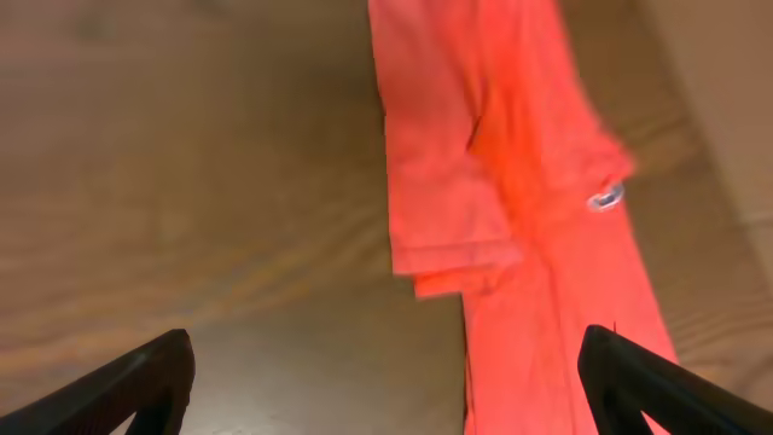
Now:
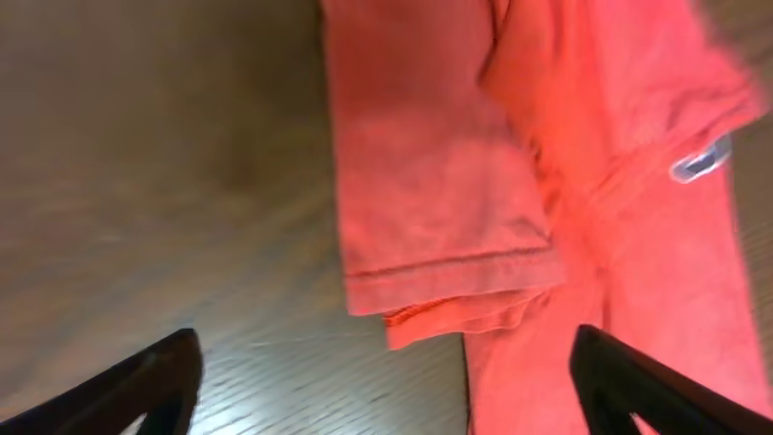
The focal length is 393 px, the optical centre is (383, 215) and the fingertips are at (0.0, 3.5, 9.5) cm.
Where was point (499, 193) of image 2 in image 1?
[479, 209]
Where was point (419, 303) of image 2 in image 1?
[435, 270]
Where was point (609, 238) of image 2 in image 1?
[550, 241]
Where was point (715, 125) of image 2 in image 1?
[611, 177]
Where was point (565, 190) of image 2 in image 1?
[520, 211]
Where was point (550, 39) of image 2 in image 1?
[505, 126]
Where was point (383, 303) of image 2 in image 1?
[413, 267]
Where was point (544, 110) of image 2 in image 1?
[504, 163]
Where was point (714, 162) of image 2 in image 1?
[614, 199]
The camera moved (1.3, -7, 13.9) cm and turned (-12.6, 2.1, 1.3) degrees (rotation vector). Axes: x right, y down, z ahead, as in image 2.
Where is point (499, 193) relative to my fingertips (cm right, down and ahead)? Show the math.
Same point in image 1: (479, 209)
Lens distortion: small
With the camera's turn undone = (479, 209) rotated by (12.6, -2.1, -1.3) degrees = (465, 119)
Parallax in y = 119 − 193 = -74 px
Pixels from centre = 119 − 215 = -96 px
Depth = (focal length × move down − pixels from centre × move ahead) ÷ parallax = (393 × (-7) − (-96) × 13.9) ÷ (-74) = (-2751 − (-1334.4)) ÷ (-74) = -1416.6 ÷ (-74) = 19.1 cm
Right of the camera = (x − centre x) × depth ÷ focal length = (499 − 383) × 19.1 ÷ 393 = 5.6 cm
Down from the camera = (y − centre y) × depth ÷ focal length = (193 − 215) × 19.1 ÷ 393 = -1.1 cm
Offset = (right, down, depth) − fingertips = (5.6, -1.1, 19.1) − (0.0, 3.5, 9.5) = (5.6, -4.6, 9.6) cm
Between the fingers? no
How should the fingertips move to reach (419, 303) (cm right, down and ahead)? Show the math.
Same point in image 1: (435, 270)
Lens distortion: small
With the camera's turn undone = (435, 270) rotated by (12.6, -2.1, -1.3) degrees = (420, 182)
Parallax in y = 182 − 303 = -121 px
Pixels from centre = 182 − 215 = -33 px
Depth = (focal length × move down − pixels from centre × move ahead) ÷ parallax = (393 × (-7) − (-33) × 13.9) ÷ (-121) = (-2751 − (-458.7)) ÷ (-121) = -2292.3 ÷ (-121) = 18.9 cm
Right of the camera = (x − centre x) × depth ÷ focal length = (419 − 383) × 18.9 ÷ 393 = 1.7 cm
Down from the camera = (y − centre y) × depth ÷ focal length = (303 − 215) × 18.9 ÷ 393 = 4.2 cm
Offset = (right, down, depth) − fingertips = (1.7, 4.2, 18.9) − (0.0, 3.5, 9.5) = (1.7, 0.7, 9.4) cm
Between the fingers? no
